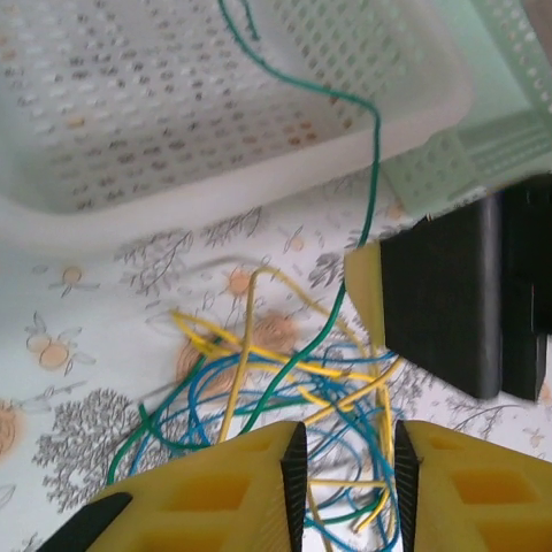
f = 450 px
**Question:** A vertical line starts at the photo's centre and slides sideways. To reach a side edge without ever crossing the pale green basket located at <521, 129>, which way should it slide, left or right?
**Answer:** Left.

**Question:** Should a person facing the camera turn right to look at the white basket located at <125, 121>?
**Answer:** Yes.

